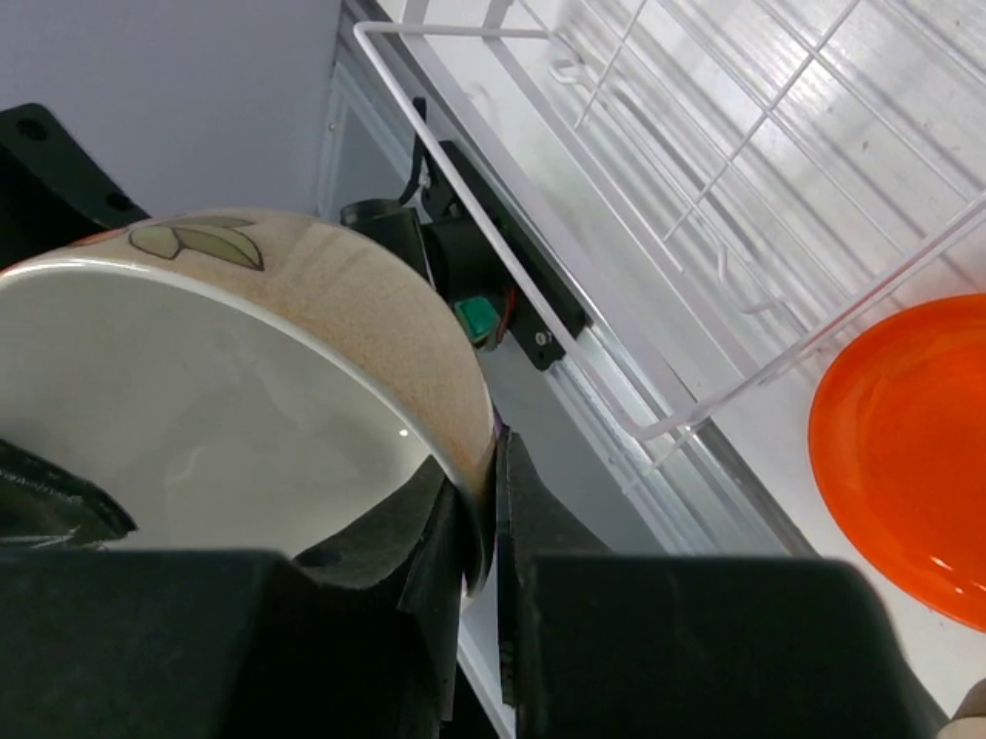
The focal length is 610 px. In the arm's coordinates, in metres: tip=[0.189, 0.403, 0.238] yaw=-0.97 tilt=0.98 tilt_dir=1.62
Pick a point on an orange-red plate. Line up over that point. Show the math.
Orange-red plate: at (898, 411)
Where the gripper would land: (862, 290)
Offset right in the image ≈ 0.023 m
Offset up in the image ≈ -0.055 m
Image right, in the arm's axes = (cos(yaw), sin(yaw)) = (cos(-0.97), sin(-0.97)) = (0.565, -0.825)
Image up, in the arm's axes = (-sin(yaw), cos(yaw)) = (0.825, 0.565)
Move = offset right * image right + offset up * image up = 0.023 * (0.565, -0.825) + (-0.055) * (0.825, 0.565) = (-0.032, -0.050) m
New position = tip + move = (0.189, 0.403) + (-0.032, -0.050) = (0.157, 0.353) m
Length of the move = sqrt((-0.032)^2 + (-0.050)^2) = 0.059 m
Lined up already (within 0.02 m)? 0.059 >= 0.02, so no
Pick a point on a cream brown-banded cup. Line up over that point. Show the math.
Cream brown-banded cup: at (248, 373)
Where the gripper would land: (862, 290)
Offset right in the image ≈ -0.049 m
Offset up in the image ≈ 0.012 m, after correcting for the viewing angle (in raw pixels, the point is below the landing spot)
Image right, in the arm's axes = (cos(yaw), sin(yaw)) = (cos(-0.97), sin(-0.97)) = (0.565, -0.825)
Image up, in the arm's axes = (-sin(yaw), cos(yaw)) = (0.825, 0.565)
Move = offset right * image right + offset up * image up = -0.049 * (0.565, -0.825) + 0.012 * (0.825, 0.565) = (-0.018, 0.047) m
New position = tip + move = (0.189, 0.403) + (-0.018, 0.047) = (0.171, 0.450) m
Length of the move = sqrt((-0.018)^2 + 0.047^2) = 0.050 m
Lined up already (within 0.02 m)? 0.050 >= 0.02, so no
